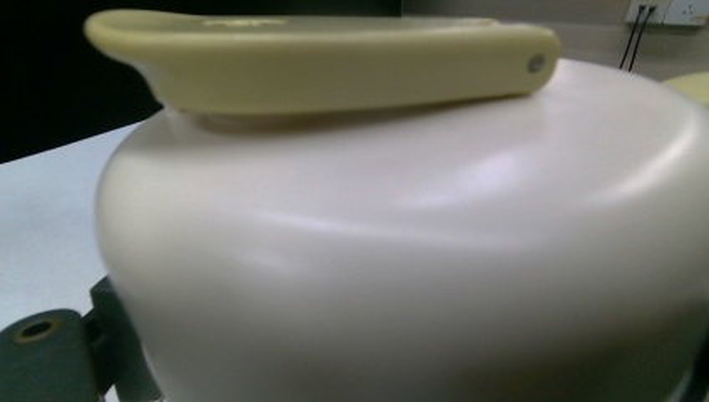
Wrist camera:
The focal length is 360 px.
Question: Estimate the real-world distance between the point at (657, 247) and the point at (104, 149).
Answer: 38.9 centimeters.

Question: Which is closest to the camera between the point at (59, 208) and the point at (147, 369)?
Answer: The point at (147, 369).

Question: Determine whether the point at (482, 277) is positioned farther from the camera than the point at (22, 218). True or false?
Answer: False.

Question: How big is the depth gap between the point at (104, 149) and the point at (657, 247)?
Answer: 28.7 centimeters.

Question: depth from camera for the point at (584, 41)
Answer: 113.1 centimeters.

